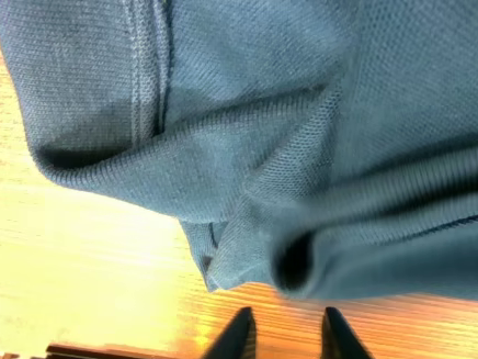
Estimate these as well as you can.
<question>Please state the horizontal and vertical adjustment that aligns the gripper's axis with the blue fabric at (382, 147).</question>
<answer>Right 30 mm, up 37 mm.</answer>
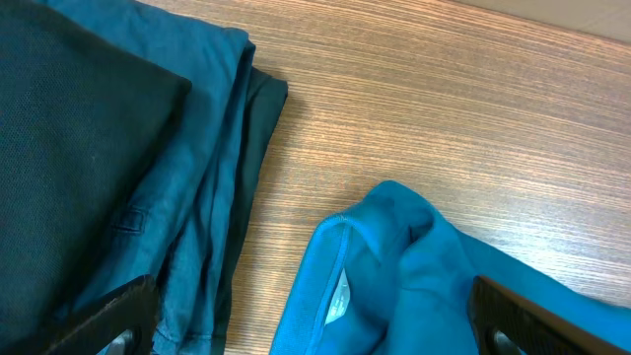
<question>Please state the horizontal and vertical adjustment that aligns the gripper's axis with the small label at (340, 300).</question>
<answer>Right 20 mm, down 126 mm.</answer>
